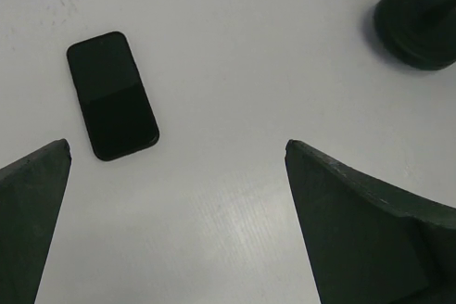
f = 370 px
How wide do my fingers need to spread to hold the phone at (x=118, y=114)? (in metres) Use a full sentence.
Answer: The real width of the phone at (x=118, y=114) is roughly 0.07 metres.
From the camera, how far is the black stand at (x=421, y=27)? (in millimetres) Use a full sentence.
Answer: Measured from the camera, the black stand at (x=421, y=27) is 426 millimetres away.
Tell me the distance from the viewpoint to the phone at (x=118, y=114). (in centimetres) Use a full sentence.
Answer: The phone at (x=118, y=114) has a depth from the camera of 41 centimetres.
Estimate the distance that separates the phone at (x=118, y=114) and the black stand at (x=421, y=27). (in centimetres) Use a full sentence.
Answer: The Euclidean distance from the phone at (x=118, y=114) to the black stand at (x=421, y=27) measures 37 centimetres.
